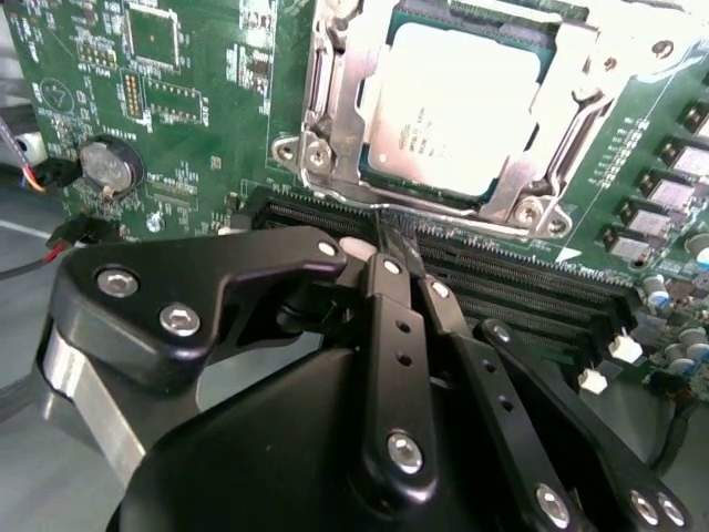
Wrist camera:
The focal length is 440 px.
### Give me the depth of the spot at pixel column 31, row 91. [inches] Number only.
6.1

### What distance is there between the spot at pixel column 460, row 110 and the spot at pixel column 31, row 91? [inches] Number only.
5.9

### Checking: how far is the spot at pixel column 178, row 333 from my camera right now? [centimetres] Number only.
6.9

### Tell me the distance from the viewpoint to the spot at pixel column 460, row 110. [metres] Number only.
0.121

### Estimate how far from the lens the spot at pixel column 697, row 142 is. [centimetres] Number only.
11.8

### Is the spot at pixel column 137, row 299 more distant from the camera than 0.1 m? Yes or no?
no

